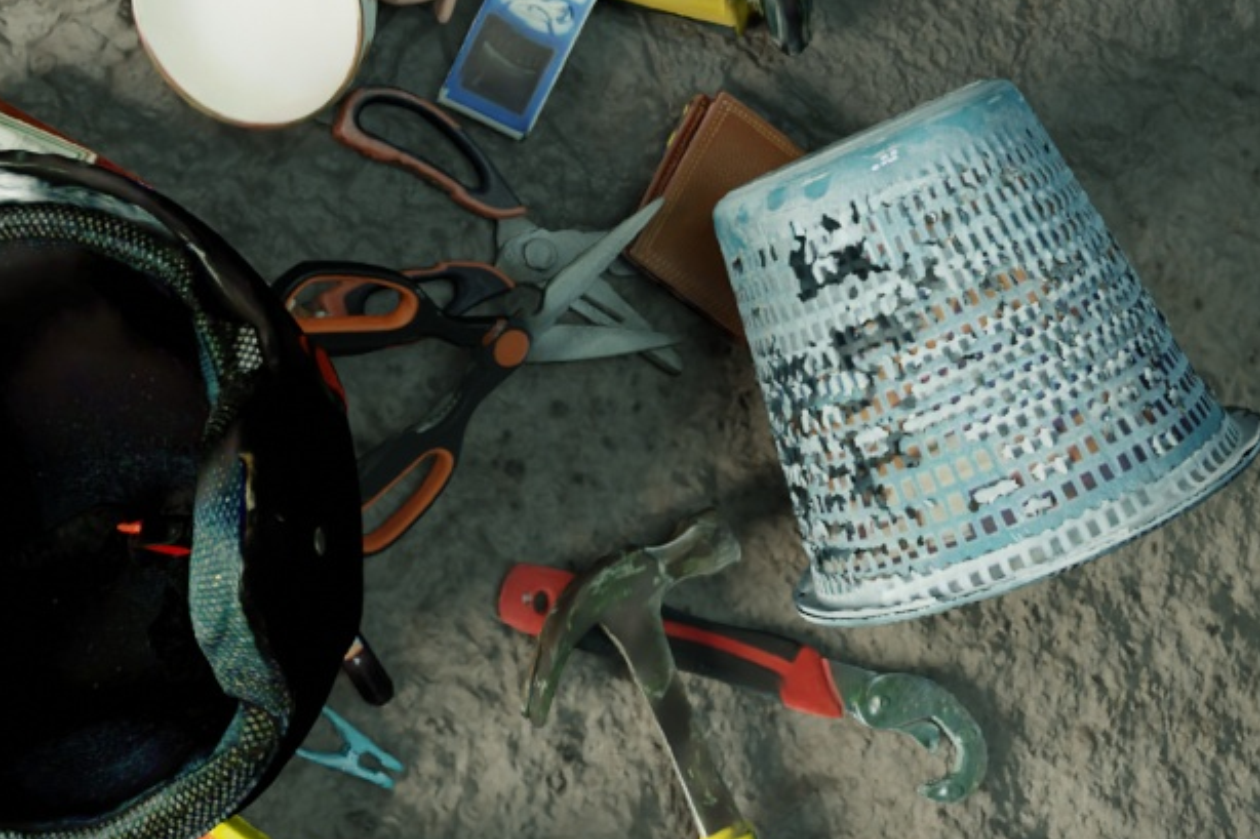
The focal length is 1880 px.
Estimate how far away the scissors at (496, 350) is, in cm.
87.1
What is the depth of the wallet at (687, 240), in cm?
94.6
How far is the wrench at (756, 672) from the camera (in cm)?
92.8
